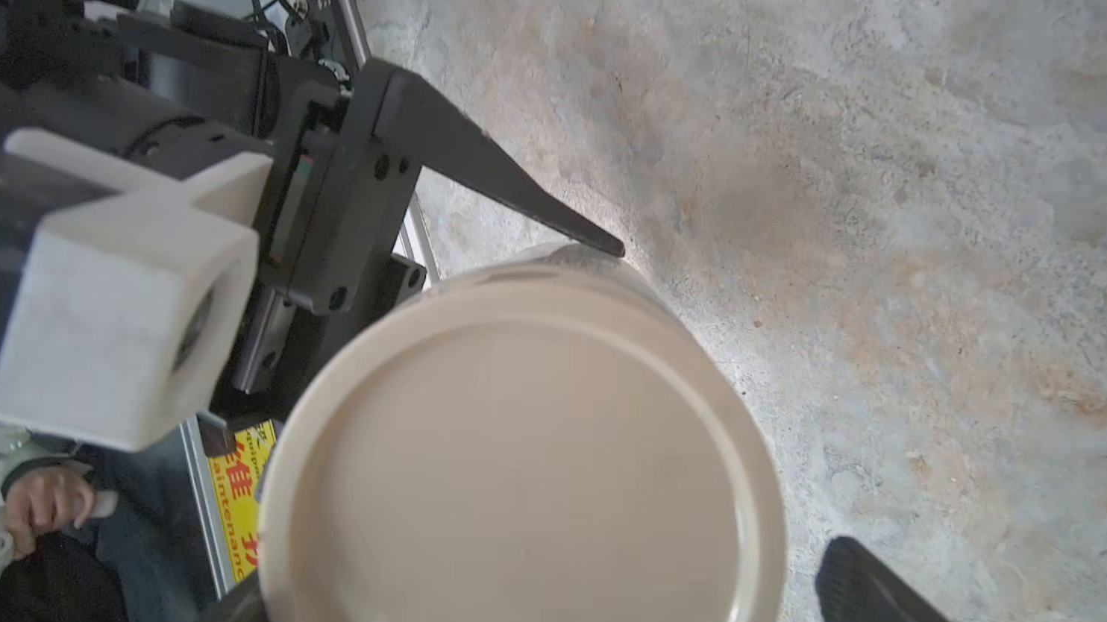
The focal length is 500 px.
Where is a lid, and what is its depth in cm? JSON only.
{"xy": [481, 553], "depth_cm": 7.6}
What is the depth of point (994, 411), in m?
0.208
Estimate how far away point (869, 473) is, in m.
0.236
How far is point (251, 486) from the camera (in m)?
0.589
